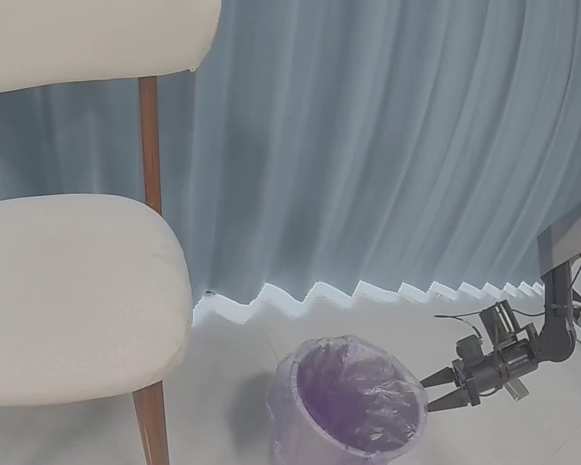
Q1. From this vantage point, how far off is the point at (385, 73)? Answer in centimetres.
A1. Depth: 84.9 centimetres.

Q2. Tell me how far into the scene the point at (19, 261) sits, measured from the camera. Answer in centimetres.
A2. 24.3 centimetres or so.

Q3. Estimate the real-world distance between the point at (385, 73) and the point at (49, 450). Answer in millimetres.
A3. The distance is about 1239 millimetres.

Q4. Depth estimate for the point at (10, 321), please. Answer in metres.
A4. Looks like 0.173 metres.

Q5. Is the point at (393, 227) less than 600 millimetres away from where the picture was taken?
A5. No.

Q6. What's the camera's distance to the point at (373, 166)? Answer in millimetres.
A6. Somewhere near 985 millimetres.

